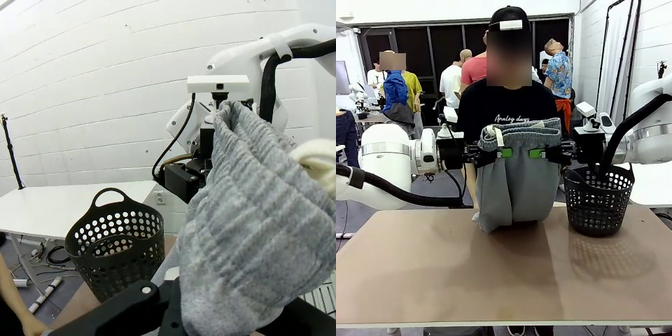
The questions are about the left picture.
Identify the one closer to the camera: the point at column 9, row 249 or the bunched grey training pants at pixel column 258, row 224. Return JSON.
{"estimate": "bunched grey training pants at pixel column 258, row 224"}
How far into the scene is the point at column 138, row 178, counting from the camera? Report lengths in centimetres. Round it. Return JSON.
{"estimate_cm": 187}
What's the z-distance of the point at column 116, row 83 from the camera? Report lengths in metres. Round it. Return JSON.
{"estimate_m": 1.71}
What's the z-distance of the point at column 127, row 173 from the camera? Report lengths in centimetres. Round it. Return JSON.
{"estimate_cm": 189}
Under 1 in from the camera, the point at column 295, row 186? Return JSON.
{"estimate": false}
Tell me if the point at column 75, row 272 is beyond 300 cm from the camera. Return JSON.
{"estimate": false}
